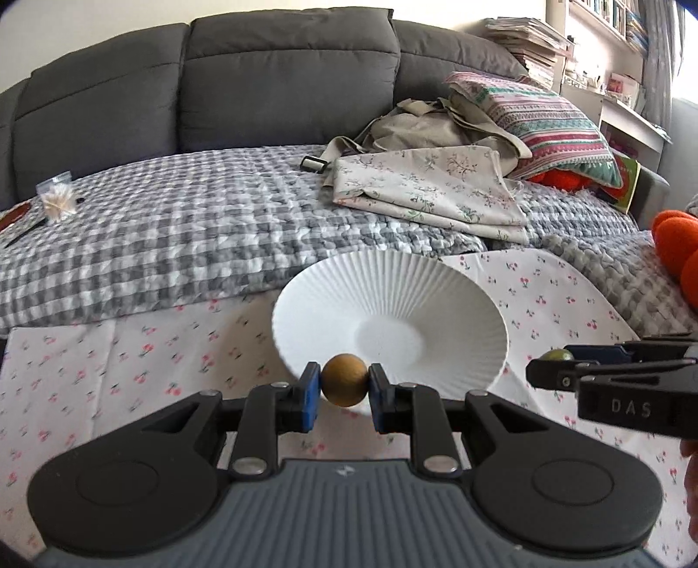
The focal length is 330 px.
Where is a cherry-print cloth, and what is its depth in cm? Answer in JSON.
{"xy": [76, 383], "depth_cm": 24.3}
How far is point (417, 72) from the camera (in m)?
0.766
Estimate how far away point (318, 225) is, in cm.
40.1
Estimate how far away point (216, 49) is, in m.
0.637
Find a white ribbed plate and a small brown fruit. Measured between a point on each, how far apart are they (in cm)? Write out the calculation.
White ribbed plate: at (403, 312), depth ≈ 34.2 cm
Small brown fruit: at (345, 373), depth ≈ 14.2 cm
Offset in the image plane ≈ 6.5 cm
Depth offset = 34.2 - 14.2 = 20.0 cm
Straight-line distance = √(offset in the image plane² + depth offset²) = √(6.5² + 20.0²) = 21.0 cm
